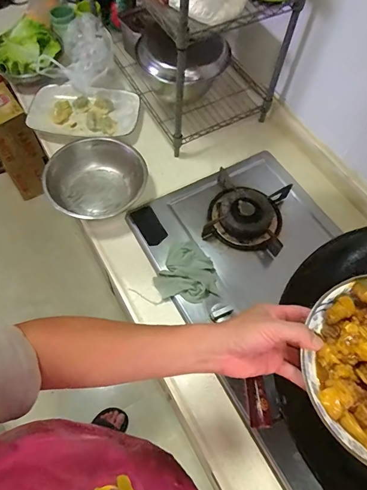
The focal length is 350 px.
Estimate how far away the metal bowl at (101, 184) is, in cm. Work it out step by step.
Edges: (41, 177), (148, 177)
True span ≈ 25.3 cm
Apparent span = 148 − 41 = 107 px
Distance from the camera = focal length × true span ÷ apparent span = 350 × 25.3 ÷ 107 = 82.8 cm
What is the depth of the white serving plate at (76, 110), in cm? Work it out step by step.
Edges: (30, 105), (137, 118)
True span ≈ 29.8 cm
Apparent span = √((137 − 30)² + (118 − 105)²) = 108 px
Distance from the camera = focal length × true span ÷ apparent span = 350 × 29.8 ÷ 108 = 96.6 cm
